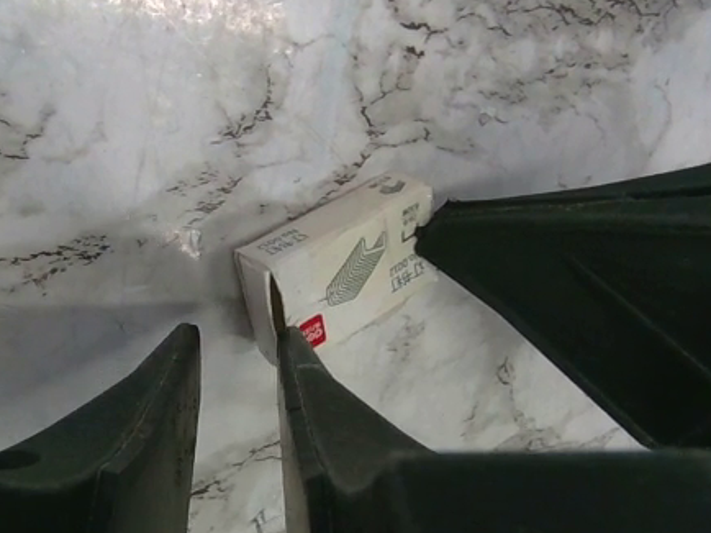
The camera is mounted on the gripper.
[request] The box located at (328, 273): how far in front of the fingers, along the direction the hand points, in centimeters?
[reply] 2.0 cm ahead.
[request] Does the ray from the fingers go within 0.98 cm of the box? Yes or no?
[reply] no
